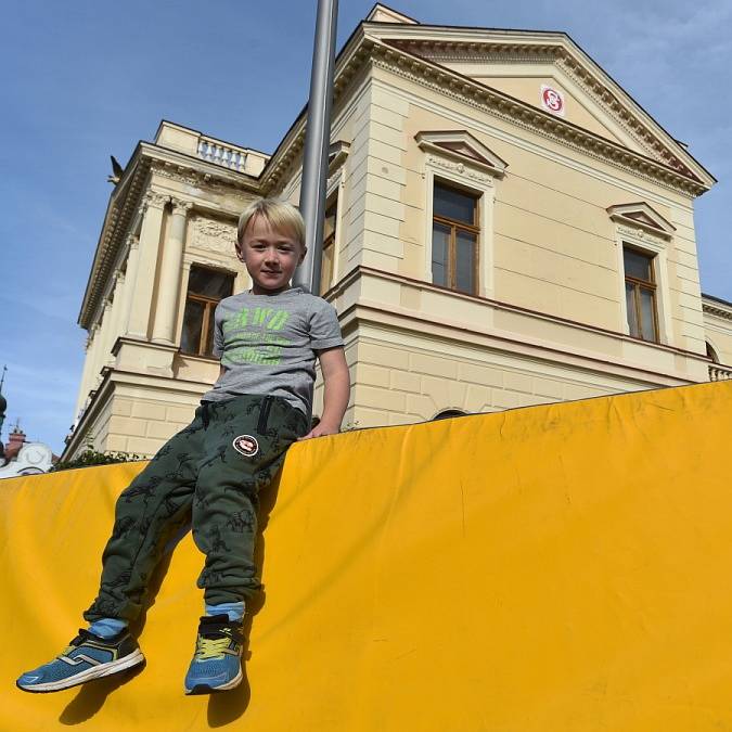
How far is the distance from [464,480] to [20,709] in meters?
1.62

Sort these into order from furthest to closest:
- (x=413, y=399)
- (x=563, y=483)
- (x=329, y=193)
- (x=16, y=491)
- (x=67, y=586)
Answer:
1. (x=329, y=193)
2. (x=413, y=399)
3. (x=16, y=491)
4. (x=67, y=586)
5. (x=563, y=483)

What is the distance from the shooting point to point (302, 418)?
2189mm

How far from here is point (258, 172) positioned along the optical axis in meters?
16.7

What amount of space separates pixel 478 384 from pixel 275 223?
839cm

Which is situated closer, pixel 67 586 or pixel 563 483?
pixel 563 483

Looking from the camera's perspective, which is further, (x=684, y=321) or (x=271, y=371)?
(x=684, y=321)

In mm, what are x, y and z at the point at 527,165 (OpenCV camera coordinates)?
(3074, -3816, 12094)

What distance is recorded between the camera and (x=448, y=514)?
169 centimetres

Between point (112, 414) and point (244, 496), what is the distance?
12.9m

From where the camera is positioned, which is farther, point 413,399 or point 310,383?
point 413,399

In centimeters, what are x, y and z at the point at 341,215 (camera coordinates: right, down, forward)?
(-44, -263, 1109)

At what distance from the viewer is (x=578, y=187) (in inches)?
496

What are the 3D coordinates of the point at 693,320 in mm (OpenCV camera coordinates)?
(6725, -935, 13055)

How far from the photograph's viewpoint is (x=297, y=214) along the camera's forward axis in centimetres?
233

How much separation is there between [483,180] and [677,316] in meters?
5.07

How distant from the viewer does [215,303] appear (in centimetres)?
1605

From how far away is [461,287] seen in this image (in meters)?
11.1

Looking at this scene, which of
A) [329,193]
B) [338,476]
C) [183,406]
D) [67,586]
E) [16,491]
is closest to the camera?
[338,476]

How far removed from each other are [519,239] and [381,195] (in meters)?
2.88

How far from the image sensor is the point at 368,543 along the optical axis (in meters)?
1.77

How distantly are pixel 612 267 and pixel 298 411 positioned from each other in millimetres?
11616

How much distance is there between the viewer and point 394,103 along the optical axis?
1088 centimetres
